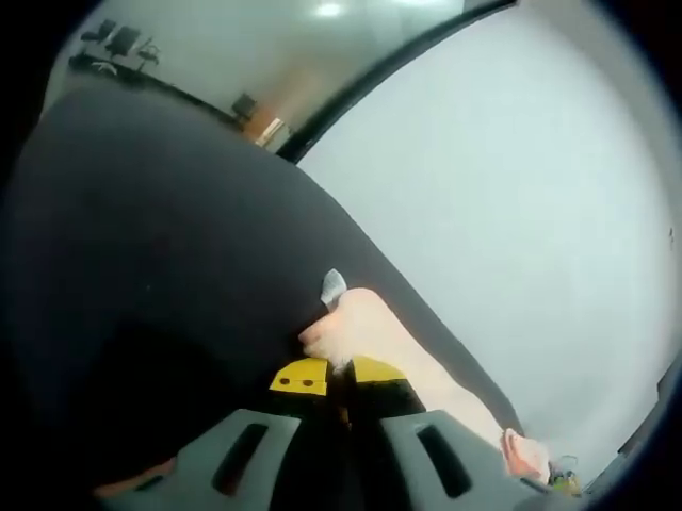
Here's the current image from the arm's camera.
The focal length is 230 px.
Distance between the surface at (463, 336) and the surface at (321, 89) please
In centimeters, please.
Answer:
It comes to 88 cm.
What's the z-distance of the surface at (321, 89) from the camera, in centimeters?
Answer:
Around 54 cm.
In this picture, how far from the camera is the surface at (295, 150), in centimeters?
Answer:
Roughly 68 cm from the viewpoint.
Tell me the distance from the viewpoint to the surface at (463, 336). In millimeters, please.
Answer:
Approximately 611 mm.
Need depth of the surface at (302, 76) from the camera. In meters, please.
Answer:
0.46 m.
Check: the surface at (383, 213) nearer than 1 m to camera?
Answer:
Yes.
